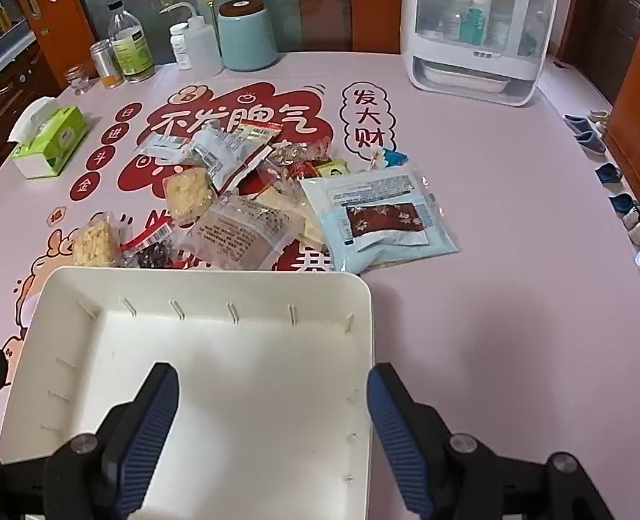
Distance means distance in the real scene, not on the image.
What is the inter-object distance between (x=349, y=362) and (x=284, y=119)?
397mm

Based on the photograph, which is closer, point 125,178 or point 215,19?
point 125,178

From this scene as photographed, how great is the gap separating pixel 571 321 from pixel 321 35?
2.383 ft

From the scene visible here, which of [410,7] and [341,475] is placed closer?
[341,475]

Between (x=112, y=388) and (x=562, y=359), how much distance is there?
1.592 ft

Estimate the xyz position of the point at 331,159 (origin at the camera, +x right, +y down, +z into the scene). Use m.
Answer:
(0.018, -0.139, 0.505)

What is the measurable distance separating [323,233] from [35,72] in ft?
5.931

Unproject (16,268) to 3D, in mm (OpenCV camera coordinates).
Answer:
(-443, 9, 414)

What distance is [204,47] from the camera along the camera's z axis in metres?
0.619

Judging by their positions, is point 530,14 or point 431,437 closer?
point 431,437

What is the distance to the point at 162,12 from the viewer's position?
2.113 ft

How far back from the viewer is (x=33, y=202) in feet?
1.600

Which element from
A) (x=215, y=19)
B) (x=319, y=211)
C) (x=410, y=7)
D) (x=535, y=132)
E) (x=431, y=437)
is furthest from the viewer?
(x=215, y=19)

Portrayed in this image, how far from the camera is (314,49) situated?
754 millimetres

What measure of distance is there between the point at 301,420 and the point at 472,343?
0.189 m

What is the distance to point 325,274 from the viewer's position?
1.003ft

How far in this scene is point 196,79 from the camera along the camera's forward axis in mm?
662

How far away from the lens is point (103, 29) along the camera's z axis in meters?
0.646

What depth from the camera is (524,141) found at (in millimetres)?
539

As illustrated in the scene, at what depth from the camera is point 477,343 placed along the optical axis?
0.355m

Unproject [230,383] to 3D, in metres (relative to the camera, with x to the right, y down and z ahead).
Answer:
(-0.084, 0.118, 0.334)

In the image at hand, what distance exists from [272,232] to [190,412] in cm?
20.0

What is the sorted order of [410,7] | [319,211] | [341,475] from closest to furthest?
1. [341,475]
2. [319,211]
3. [410,7]
